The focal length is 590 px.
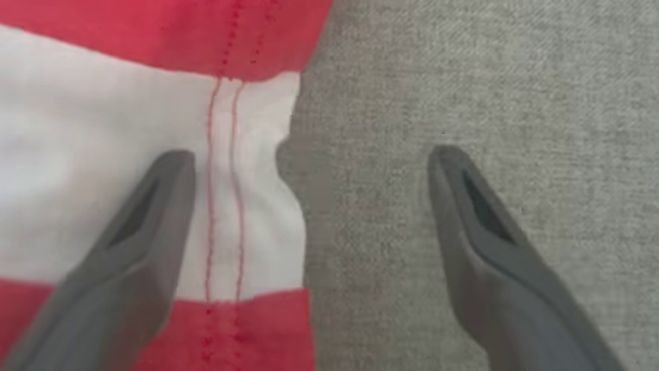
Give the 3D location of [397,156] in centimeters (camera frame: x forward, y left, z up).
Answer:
(11.7, -1.4, 0.6)

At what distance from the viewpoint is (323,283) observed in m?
0.116

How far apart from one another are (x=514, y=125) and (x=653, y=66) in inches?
1.31

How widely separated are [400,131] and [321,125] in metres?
0.016

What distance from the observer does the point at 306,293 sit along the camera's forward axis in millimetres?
113

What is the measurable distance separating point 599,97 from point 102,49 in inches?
3.87

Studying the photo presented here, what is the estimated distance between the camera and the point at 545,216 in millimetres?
118

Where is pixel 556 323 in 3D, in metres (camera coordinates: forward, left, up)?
(0.073, -0.028, -0.017)

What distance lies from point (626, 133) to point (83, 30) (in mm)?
108

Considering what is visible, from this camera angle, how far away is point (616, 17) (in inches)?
4.78

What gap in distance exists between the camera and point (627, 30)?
0.121m

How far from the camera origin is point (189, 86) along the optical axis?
0.359 ft

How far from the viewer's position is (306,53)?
0.114 m

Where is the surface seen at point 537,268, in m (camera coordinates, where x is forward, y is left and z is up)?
(0.081, -0.029, -0.011)

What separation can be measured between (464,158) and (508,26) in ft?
0.116

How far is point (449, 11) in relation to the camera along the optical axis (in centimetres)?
11.9

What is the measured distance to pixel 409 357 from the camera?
0.116 metres
